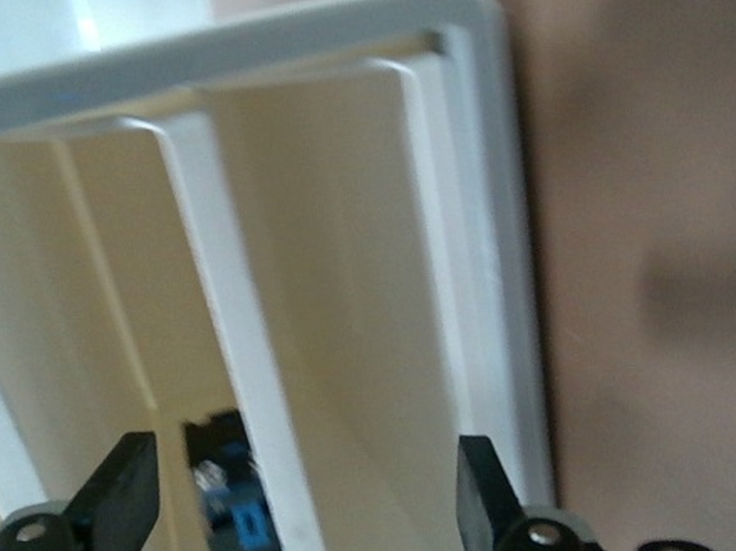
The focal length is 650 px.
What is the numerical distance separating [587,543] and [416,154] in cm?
11.5

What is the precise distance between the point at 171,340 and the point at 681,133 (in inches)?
16.04

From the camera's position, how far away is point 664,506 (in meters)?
0.183

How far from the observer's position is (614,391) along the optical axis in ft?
0.623

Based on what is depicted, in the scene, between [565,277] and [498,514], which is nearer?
[498,514]

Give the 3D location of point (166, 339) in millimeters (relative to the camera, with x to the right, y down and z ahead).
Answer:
(-148, 47, 477)

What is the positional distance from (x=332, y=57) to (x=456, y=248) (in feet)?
0.228

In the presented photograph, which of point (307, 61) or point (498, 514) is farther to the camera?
point (307, 61)

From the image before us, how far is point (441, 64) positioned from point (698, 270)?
0.281 ft

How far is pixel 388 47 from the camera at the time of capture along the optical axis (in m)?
0.173

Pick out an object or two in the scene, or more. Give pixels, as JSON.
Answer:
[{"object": "button", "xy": [235, 525]}]

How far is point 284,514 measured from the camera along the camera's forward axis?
0.199 metres

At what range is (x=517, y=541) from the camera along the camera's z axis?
0.112m

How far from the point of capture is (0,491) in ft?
0.546

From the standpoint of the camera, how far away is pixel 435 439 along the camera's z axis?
254 mm

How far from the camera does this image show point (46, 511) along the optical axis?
0.393ft

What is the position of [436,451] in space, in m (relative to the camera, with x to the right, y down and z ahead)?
(0.026, 0.067, 0.255)
